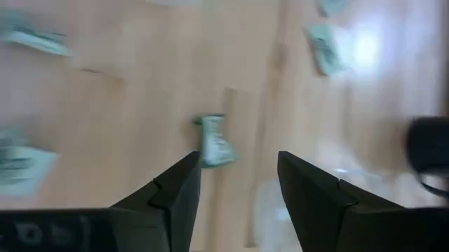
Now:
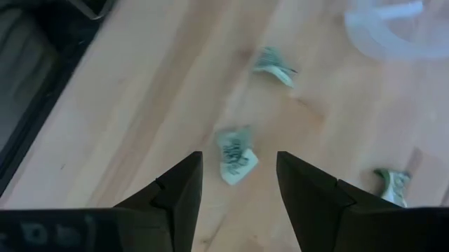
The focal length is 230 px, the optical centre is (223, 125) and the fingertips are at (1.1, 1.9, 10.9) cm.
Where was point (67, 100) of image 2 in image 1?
out of view
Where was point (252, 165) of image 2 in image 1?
[44, 163]
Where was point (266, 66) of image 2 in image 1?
[10, 34]
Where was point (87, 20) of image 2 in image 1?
out of view
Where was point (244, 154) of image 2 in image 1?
[11, 155]
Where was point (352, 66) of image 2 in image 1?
[137, 16]
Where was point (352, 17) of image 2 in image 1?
out of view
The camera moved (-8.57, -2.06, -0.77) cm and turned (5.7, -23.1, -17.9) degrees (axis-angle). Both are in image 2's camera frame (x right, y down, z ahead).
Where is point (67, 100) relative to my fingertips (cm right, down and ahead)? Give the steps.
Same point in image 1: out of view, so can't triangulate
Estimated depth ≈ 21.1 cm
Right of the camera ≈ -14.5 cm
Down from the camera ≈ -2.3 cm
Offset = (right, down, depth) - fingertips = (-14.5, -2.3, 21.1) - (1.1, 1.9, 10.9) = (-15.6, -4.2, 10.2) cm
Between the fingers? no
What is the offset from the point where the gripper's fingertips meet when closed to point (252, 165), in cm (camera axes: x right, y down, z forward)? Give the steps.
Same point in image 1: (44, 163)
Lens distortion: small
Corrected for the turn = (44, 163) rotated by (-5.7, 23.1, 17.9) degrees = (155, 143)
Parallax in x = 155 - 252 = -97 px
Pixels from centre = 155 - 223 = -68 px
Depth = (focal length · move right - pixels from centre · move ahead) / parallax = (230 · (-8.57) - (-68) · (-0.77)) / (-97) = (-1971.1 - 52.36) / (-97) = -2023.46 / (-97) = 20.9 cm
Right of the camera = (x - centre x) · depth / focal length = (252 - 223) · 20.9 / 230 = 2.6 cm
Down from the camera = (y - centre y) · depth / focal length = (165 - 125) · 20.9 / 230 = 3.6 cm
Offset = (right, down, depth) - fingertips = (2.6, 3.6, 20.9) - (1.1, 1.9, 10.9) = (1.5, 1.7, 10.0) cm
Between the fingers? no
